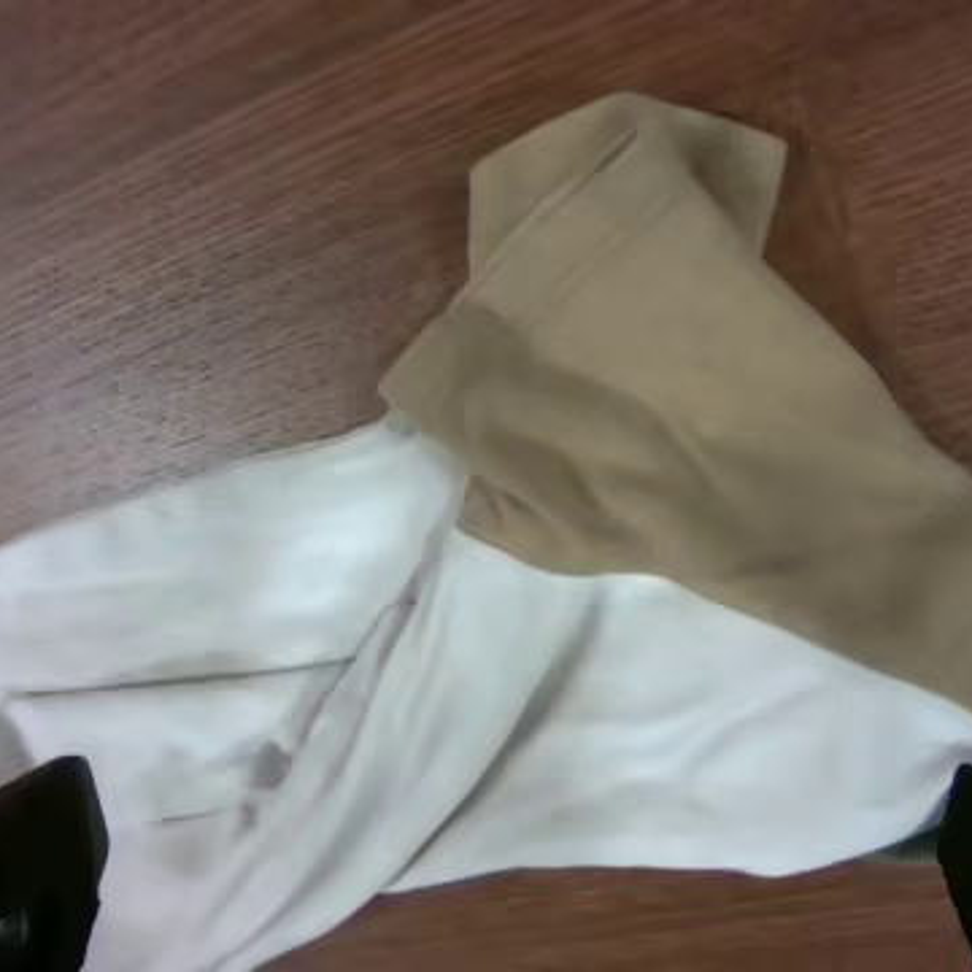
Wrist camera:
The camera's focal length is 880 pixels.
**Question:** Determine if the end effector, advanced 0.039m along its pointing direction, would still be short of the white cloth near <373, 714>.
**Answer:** yes

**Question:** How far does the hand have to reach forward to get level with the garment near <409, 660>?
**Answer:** 0.096m

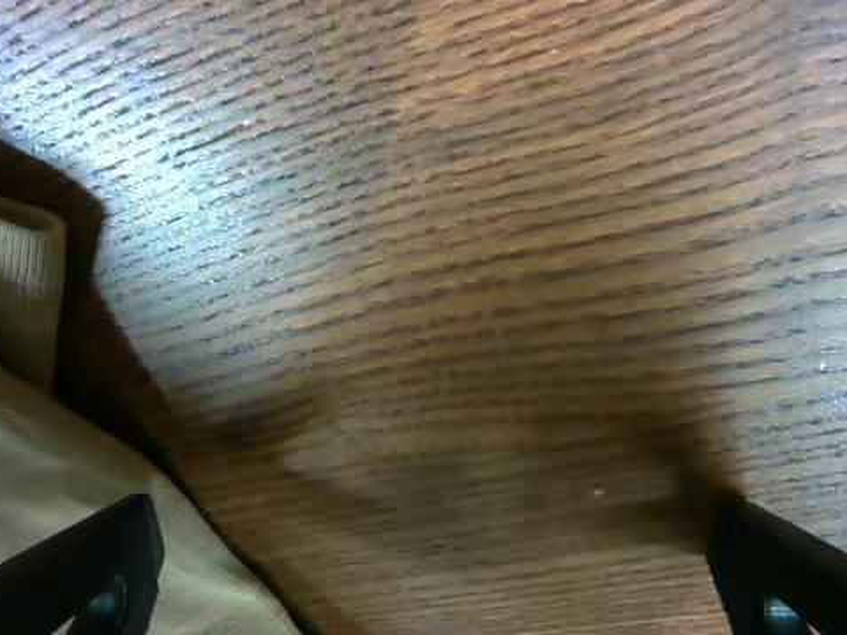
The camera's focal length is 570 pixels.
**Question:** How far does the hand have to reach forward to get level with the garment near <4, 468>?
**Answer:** 0.010m

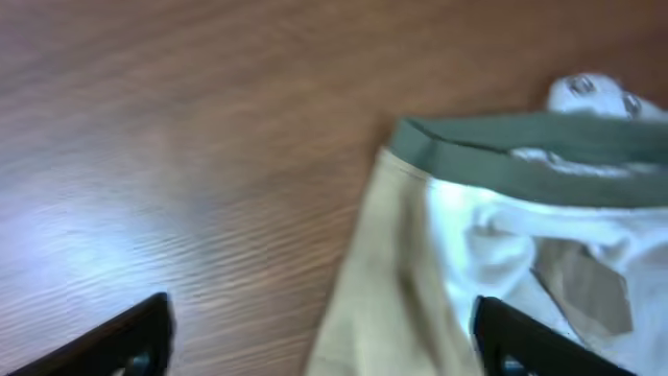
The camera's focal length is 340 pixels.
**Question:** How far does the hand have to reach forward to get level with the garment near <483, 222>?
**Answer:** 0.065m

